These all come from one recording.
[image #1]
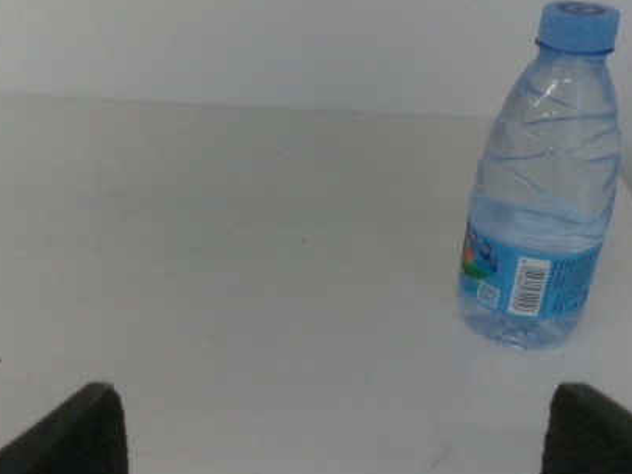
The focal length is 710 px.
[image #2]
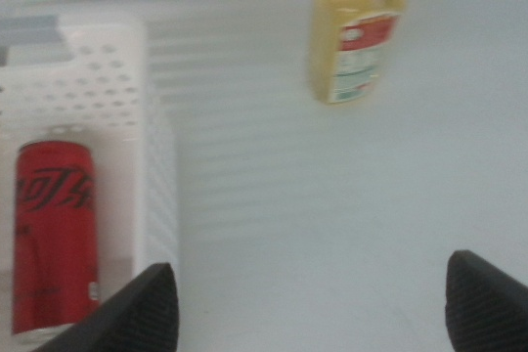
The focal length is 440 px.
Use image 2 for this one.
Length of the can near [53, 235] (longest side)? 0.133 meters
